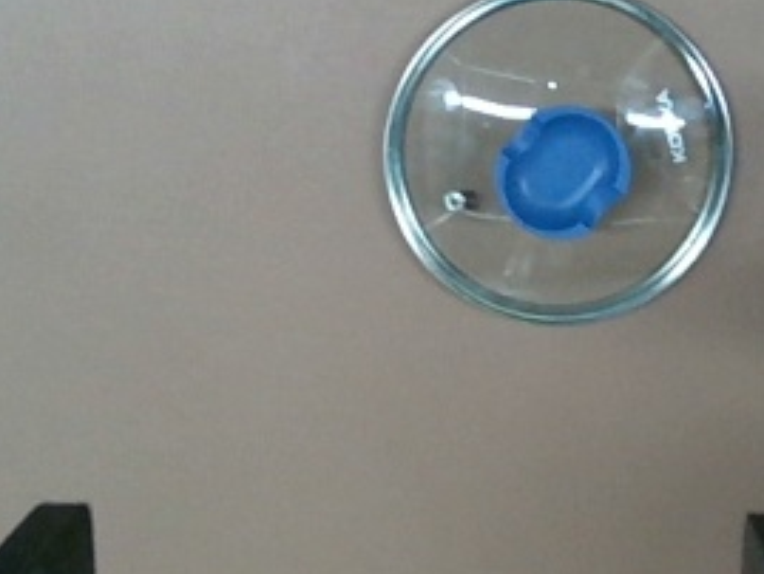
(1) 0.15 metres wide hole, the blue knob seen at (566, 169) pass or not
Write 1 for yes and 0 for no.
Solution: 1
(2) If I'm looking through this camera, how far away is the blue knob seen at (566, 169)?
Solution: I'd say 0.500 metres.
